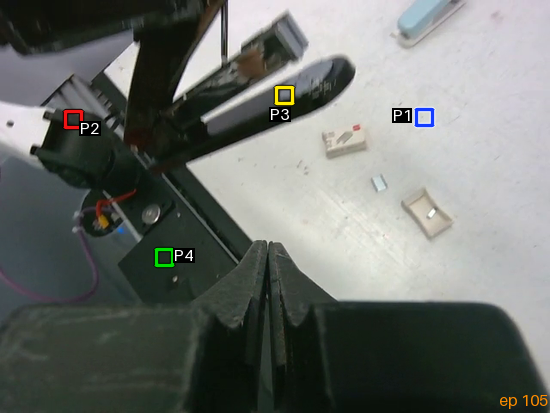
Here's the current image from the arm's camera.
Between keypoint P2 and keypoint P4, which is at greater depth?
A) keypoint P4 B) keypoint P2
A
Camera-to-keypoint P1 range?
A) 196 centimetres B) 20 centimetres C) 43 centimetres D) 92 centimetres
C
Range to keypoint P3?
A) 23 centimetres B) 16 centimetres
B
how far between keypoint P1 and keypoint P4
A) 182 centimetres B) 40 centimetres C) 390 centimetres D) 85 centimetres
B
